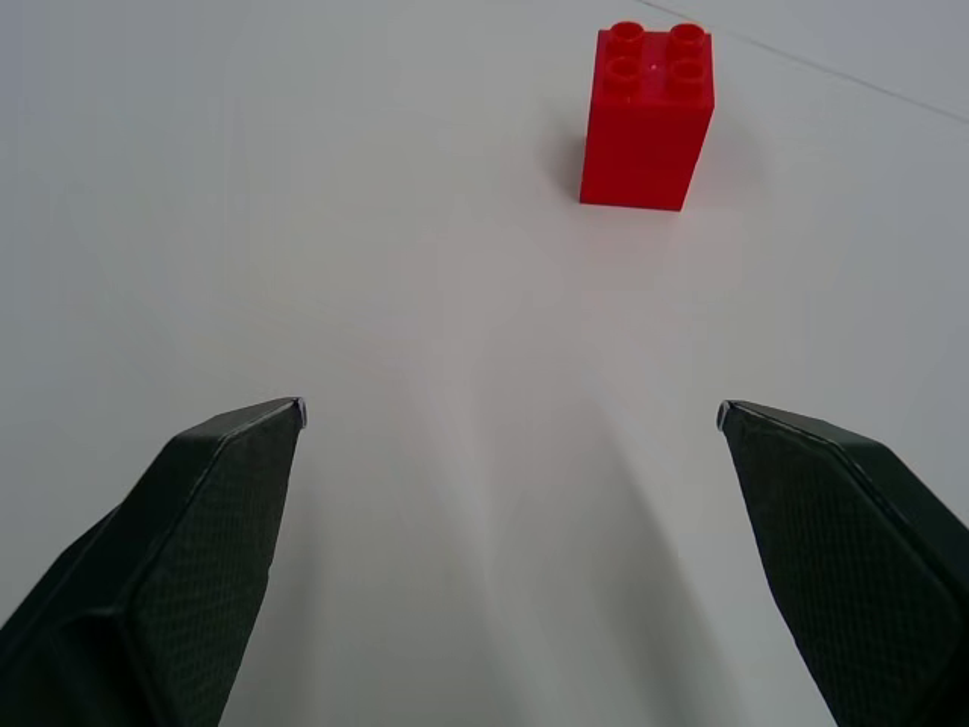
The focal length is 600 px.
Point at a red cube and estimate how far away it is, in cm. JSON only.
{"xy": [651, 114], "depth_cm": 15.4}
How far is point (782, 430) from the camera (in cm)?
8.2
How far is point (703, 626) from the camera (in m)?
0.12
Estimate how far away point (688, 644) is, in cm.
11.7
